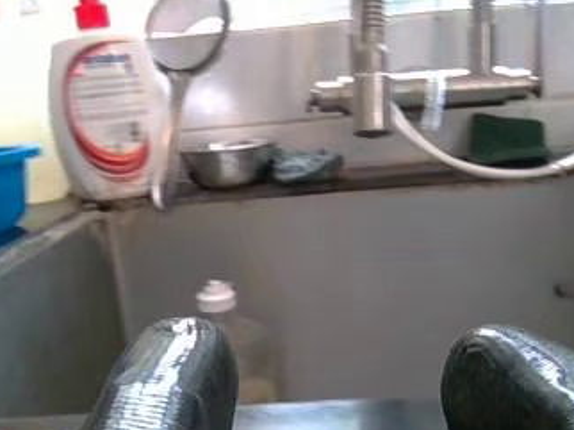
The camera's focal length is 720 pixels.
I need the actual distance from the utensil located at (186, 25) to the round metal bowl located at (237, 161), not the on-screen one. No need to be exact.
approx. 13 centimetres
